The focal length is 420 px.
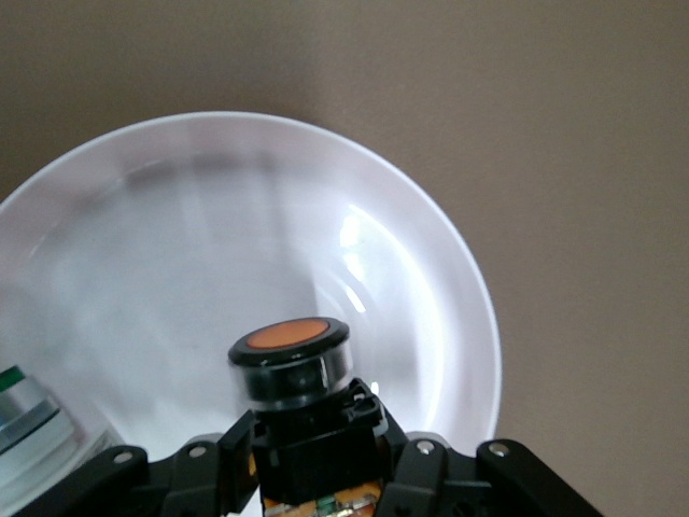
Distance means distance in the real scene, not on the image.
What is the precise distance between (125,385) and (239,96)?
4.22 inches

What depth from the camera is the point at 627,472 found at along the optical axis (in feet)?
0.615

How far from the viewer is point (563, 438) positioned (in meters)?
0.180

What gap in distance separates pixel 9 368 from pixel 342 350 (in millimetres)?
100

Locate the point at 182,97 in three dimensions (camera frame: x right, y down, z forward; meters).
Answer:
(-0.057, -0.056, 0.142)

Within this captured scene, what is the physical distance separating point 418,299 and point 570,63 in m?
0.111

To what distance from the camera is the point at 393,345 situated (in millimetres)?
154

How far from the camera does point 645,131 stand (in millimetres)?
170

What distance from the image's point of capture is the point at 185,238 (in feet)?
0.454

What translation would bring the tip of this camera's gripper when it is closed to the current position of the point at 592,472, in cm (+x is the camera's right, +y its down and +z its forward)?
(12.1, 3.5, 2.1)

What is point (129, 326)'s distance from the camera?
0.457 feet

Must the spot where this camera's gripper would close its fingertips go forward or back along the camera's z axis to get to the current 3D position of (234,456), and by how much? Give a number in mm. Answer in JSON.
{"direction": "back", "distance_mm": 36}

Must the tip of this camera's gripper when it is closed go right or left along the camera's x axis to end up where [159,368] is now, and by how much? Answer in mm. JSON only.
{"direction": "left", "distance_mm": 54}

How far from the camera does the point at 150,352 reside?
142 mm

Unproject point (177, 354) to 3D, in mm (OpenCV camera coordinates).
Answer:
(-59, 33, 143)

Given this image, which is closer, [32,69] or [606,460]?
[32,69]

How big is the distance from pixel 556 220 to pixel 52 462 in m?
0.193

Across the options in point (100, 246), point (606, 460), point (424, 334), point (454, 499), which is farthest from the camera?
point (606, 460)

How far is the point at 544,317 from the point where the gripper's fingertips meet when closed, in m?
0.100

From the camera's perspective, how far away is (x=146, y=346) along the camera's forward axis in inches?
5.55

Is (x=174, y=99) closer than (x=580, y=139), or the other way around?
(x=174, y=99)

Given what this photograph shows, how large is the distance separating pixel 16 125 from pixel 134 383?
0.308 feet

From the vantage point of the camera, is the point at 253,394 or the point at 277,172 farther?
the point at 277,172

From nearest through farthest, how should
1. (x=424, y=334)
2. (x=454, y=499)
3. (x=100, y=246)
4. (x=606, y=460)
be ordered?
(x=454, y=499), (x=100, y=246), (x=424, y=334), (x=606, y=460)

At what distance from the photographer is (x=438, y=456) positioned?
110mm

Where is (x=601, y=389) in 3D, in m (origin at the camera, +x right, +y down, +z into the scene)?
(0.111, 0.056, 0.181)

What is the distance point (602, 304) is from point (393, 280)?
0.314 ft
